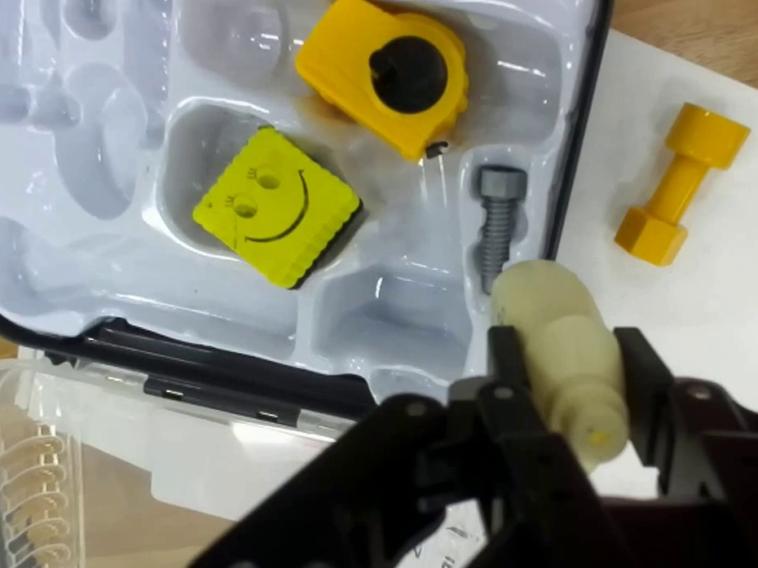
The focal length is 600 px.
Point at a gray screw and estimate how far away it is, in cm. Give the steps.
Pixel: (499, 219)
Edge pixels: (488, 294), (503, 167)
Apparent span = √((503 − 488)² + (294 − 167)²) = 128 px
Real span ≈ 5.2 cm
Distance from the camera = focal length × real span / apparent span = 600 × 5.2 / 128 = 24.4 cm
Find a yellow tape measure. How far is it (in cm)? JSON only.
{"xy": [354, 64], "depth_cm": 23.6}
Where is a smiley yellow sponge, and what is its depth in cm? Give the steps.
Pixel: (282, 206)
Edge pixels: (226, 168), (328, 248)
Apparent span = √((328 − 226)² + (248 − 168)²) = 130 px
Real span ≈ 5.2 cm
Distance from the camera = focal length × real span / apparent span = 600 × 5.2 / 130 = 24.0 cm
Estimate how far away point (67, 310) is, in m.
0.289
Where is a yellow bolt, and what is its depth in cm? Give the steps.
Pixel: (677, 191)
Edge pixels: (643, 258), (718, 115)
Apparent span = √((718 − 643)² + (258 − 115)²) = 161 px
Real span ≈ 6.6 cm
Distance from the camera = focal length × real span / apparent span = 600 × 6.6 / 161 = 24.6 cm
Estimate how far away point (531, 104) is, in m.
0.256
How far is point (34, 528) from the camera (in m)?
0.365
